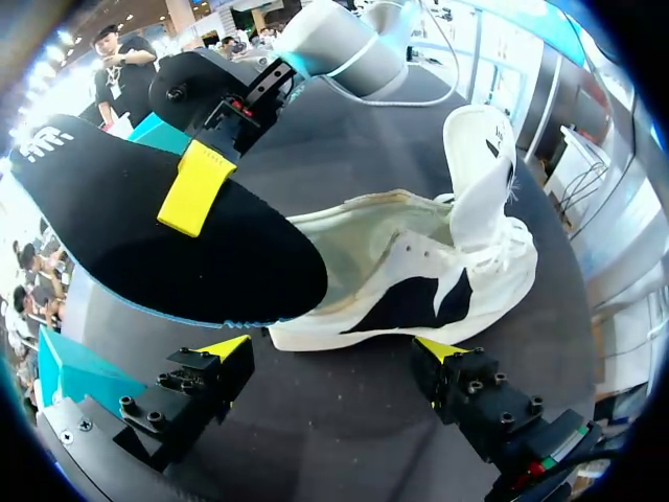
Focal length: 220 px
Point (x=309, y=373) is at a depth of 18 cm.
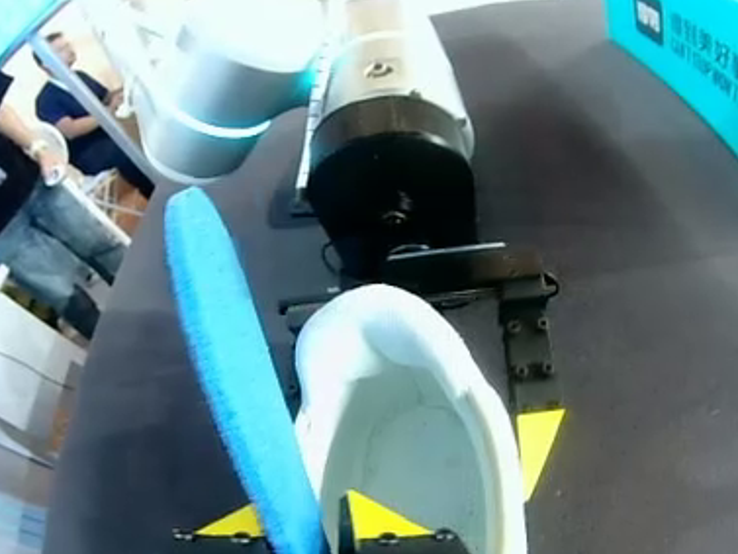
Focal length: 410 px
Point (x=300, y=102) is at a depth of 30 cm.
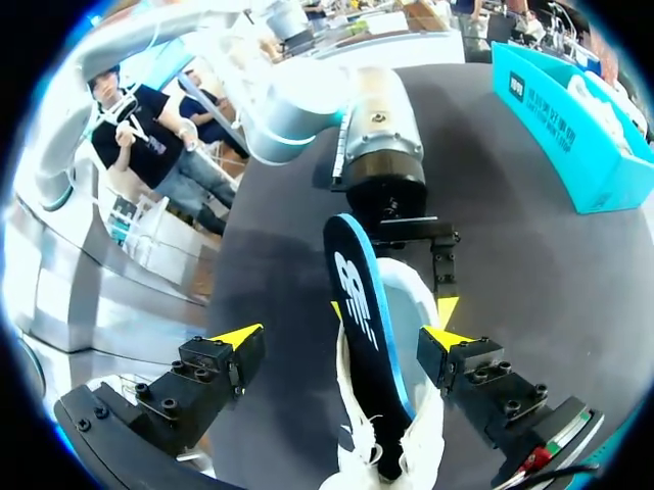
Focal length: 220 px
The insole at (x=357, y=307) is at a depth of 12 cm.
